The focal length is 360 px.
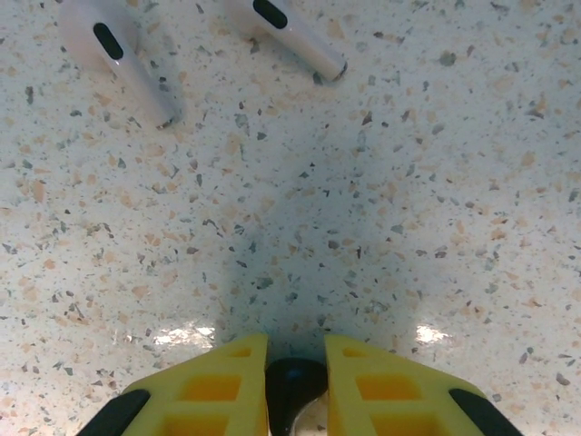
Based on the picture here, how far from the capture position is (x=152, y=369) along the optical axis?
9.8 centimetres

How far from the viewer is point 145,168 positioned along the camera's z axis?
91mm

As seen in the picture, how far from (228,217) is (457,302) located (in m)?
0.062

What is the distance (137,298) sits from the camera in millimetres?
96

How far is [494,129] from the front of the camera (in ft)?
0.275

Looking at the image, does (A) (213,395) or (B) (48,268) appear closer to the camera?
(A) (213,395)

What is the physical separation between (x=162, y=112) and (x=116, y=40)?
0.056ft

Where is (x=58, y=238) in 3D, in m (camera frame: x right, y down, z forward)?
(-0.063, 0.005, 0.095)

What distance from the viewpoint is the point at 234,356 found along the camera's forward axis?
0.079 meters

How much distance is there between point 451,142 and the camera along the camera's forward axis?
0.279ft

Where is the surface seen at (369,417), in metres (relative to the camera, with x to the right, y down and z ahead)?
(0.012, 0.031, 0.056)

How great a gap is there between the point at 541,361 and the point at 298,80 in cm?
9.4

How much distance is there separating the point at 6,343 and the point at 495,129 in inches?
5.60

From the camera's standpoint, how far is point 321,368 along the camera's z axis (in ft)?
0.296

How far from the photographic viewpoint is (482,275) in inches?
3.50

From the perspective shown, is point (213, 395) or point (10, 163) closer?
point (213, 395)

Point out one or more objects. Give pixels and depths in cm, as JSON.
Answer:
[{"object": "black earbud", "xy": [292, 386], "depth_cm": 8.7}]
